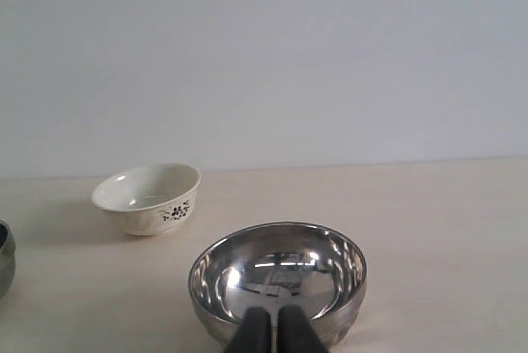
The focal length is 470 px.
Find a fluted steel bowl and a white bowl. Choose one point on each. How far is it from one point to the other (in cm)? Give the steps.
Fluted steel bowl: at (277, 276), depth ~ 40.4 cm
White bowl: at (146, 198), depth ~ 61.2 cm
Offset in the image plane ~ 18.3 cm
Depth offset = 61.2 - 40.4 = 20.8 cm
Straight-line distance = sqrt(offset in the image plane**2 + depth offset**2) = sqrt(18.3**2 + 20.8**2) = 27.7 cm
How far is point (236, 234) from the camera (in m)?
0.412
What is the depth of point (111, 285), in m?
0.488
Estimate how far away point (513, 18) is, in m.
0.583
